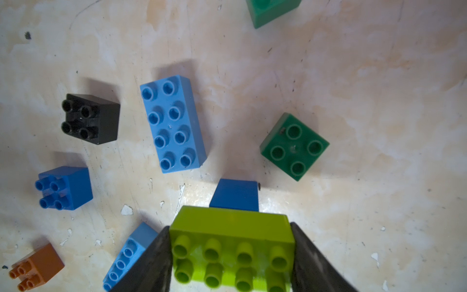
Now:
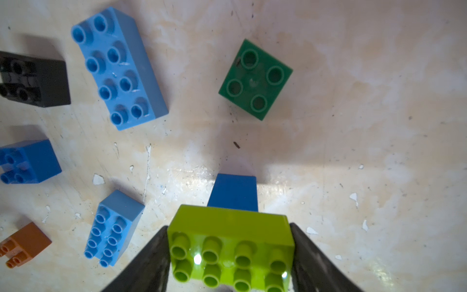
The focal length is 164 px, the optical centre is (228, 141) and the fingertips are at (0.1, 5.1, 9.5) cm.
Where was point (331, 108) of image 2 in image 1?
[357, 173]
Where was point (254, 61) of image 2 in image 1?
[297, 134]
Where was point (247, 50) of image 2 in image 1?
[293, 125]
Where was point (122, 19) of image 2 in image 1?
[184, 84]
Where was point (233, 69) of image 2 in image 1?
[276, 136]
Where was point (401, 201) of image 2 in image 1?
[421, 266]
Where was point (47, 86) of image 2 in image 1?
[104, 127]
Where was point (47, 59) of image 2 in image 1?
[108, 104]
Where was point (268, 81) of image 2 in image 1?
[308, 151]
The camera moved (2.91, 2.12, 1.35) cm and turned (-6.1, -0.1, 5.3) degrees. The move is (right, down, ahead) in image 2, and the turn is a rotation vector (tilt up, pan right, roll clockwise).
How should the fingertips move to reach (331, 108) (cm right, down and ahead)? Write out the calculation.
Same point in image 1: (357, 173)
Lens distortion: small, but non-square pixels can throw off triangulation
Depth by eye ≈ 11.2 cm
Right of the camera ≈ 7.0 cm
Down from the camera ≈ -2.1 cm
From the fingertips = (right, down, depth) − fingertips = (7.0, -2.1, 11.2) − (0.1, 5.1, 9.5) = (6.9, -7.2, 1.7) cm
Between the fingers? no
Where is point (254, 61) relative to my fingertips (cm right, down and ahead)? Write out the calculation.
Same point in image 1: (297, 134)
Lens distortion: small, but non-square pixels can throw off triangulation
Depth by eye ≈ 9.2 cm
Right of the camera ≈ 1.5 cm
Down from the camera ≈ -4.2 cm
From the fingertips = (right, down, depth) − fingertips = (1.5, -4.2, 9.2) − (0.1, 5.1, 9.5) = (1.4, -9.3, -0.3) cm
Between the fingers? no
